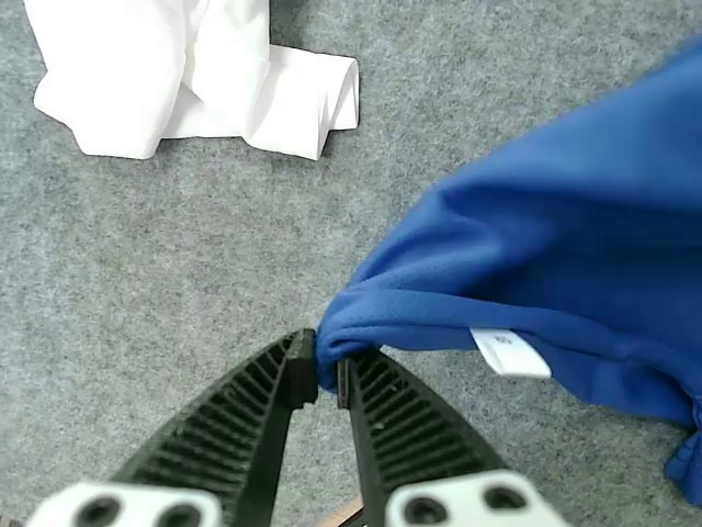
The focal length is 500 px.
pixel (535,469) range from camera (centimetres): 22.2
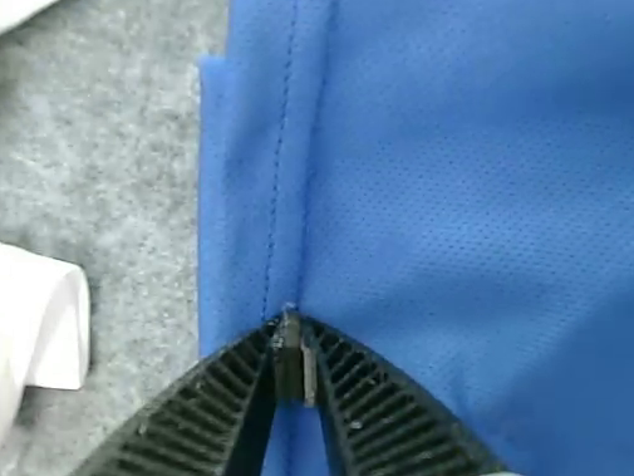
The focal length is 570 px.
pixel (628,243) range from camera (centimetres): 12.4
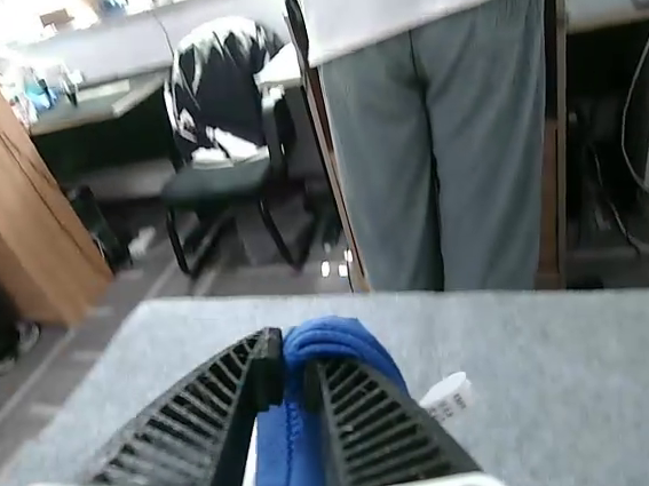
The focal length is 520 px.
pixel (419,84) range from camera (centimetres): 88.0
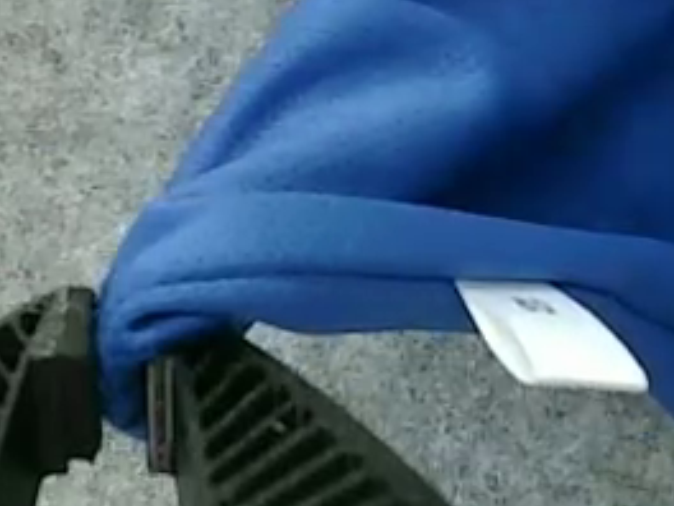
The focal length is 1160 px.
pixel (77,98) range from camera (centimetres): 21.9
